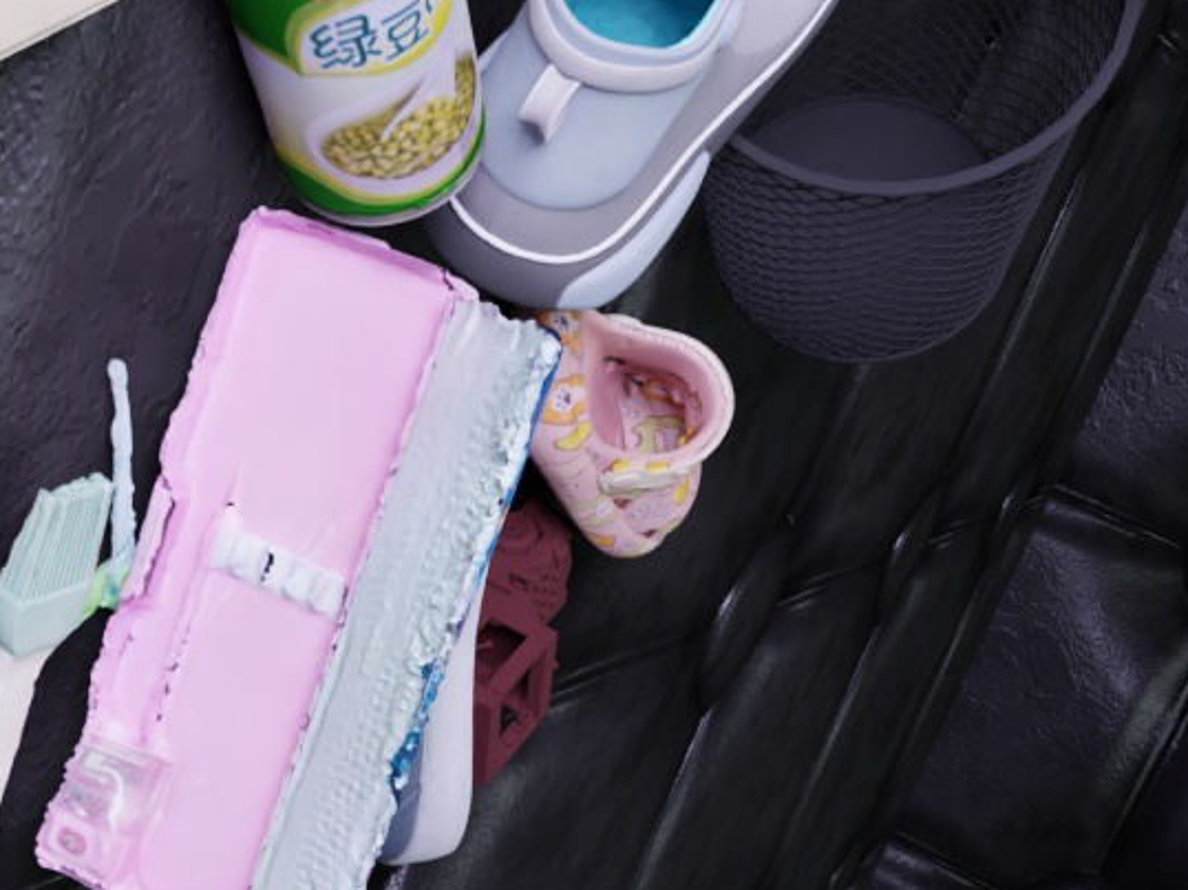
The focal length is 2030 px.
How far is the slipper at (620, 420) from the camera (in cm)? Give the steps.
Edge pixels: (629, 316), (629, 559)
Actual span across the line of sight ≈ 10.8 cm
Span in pixels = 559 - 316 = 243 px
Depth = focal length * actual span / span in pixels = 2030 * 10.8 / 243 = 90.2 cm
